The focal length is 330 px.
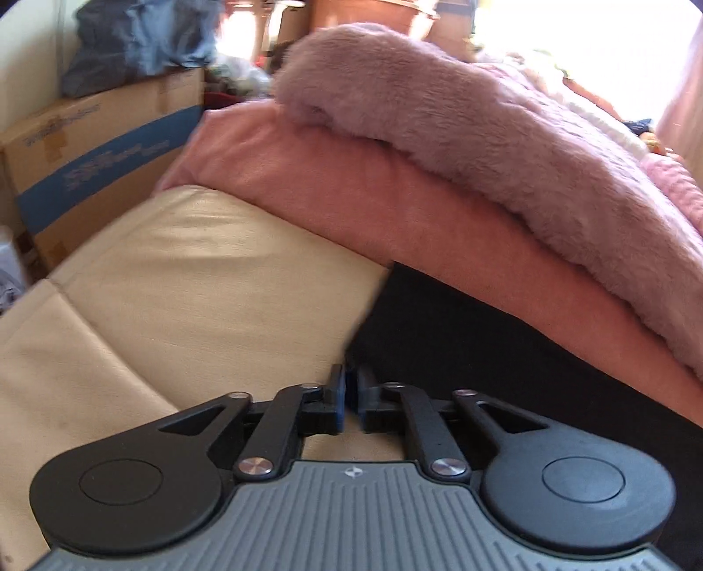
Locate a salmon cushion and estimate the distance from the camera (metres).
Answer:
(373, 211), 0.266 metres

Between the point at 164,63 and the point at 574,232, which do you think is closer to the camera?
the point at 574,232

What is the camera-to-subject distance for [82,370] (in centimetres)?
12.4

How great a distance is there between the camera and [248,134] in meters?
0.30

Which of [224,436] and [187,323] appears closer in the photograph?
[224,436]

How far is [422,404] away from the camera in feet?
0.30

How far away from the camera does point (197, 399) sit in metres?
0.14

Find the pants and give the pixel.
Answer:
(483, 352)

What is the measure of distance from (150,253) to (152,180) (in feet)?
2.90

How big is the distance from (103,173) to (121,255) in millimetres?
762

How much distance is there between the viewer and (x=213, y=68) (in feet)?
2.74

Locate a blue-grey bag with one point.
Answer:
(132, 40)

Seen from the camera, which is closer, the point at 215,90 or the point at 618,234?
the point at 618,234

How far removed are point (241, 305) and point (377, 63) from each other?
0.765ft

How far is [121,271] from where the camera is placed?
0.17 metres

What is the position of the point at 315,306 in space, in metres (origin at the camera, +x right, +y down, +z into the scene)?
(-0.023, 0.008, 0.199)

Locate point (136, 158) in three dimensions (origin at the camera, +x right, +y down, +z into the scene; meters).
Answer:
(-0.628, -0.390, 0.747)

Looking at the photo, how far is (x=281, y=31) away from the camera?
108.7 centimetres

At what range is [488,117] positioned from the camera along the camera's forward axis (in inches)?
8.79
